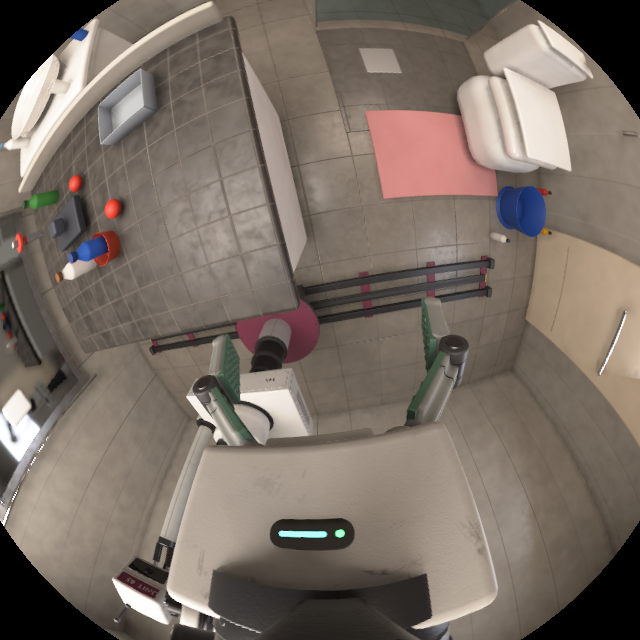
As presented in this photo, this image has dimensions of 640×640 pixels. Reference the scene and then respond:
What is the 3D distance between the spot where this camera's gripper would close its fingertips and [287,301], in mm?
390

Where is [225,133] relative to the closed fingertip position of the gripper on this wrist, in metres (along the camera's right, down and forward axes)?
(-0.206, -0.407, 0.185)

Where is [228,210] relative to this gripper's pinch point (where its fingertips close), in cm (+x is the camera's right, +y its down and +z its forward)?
(-20.3, -24.7, 27.3)

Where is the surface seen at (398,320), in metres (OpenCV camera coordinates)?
(0.540, 0.003, 1.504)

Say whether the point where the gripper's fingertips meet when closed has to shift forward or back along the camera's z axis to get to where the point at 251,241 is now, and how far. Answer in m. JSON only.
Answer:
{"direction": "forward", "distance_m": 0.308}

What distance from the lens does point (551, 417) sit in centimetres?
110.9

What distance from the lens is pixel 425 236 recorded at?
48.11 inches

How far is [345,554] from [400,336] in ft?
5.390

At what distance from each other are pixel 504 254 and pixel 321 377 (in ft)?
5.612

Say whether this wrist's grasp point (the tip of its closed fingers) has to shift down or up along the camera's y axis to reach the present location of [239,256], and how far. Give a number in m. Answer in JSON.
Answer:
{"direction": "up", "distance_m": 0.152}

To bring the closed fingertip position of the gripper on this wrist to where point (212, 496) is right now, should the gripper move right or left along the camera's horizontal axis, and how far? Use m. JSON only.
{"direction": "left", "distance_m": 0.033}

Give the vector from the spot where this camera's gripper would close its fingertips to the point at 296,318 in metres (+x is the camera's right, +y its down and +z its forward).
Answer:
(-0.128, -0.015, 1.049)

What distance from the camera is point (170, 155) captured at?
1.155 ft

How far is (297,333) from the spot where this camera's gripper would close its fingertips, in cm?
110.4

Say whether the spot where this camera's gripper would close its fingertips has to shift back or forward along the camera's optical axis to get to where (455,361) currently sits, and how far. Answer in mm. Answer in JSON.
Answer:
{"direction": "back", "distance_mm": 65}

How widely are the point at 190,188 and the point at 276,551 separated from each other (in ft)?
1.910

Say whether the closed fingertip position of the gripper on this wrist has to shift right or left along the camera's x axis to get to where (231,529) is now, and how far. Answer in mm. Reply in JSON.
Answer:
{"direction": "left", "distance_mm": 25}

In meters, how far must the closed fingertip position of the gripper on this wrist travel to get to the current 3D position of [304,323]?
1.067

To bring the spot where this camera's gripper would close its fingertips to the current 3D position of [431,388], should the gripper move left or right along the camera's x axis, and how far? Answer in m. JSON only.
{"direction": "right", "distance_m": 0.041}

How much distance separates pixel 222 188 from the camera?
406 mm
